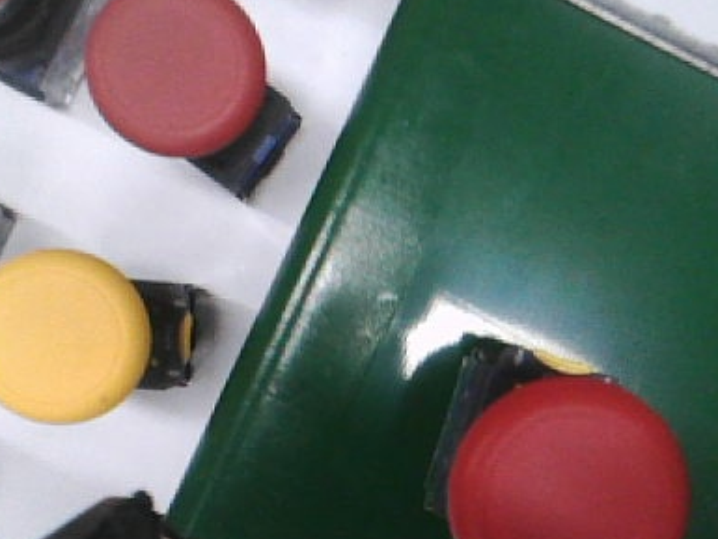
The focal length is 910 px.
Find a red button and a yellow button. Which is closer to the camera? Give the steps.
Red button: pixel (567, 480), depth ≈ 14.7 cm
Yellow button: pixel (56, 321), depth ≈ 20.1 cm
Compare the depths: 14.7 < 20.1
Answer: red button
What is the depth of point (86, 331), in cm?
20.1
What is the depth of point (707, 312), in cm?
22.2
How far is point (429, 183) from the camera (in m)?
0.21
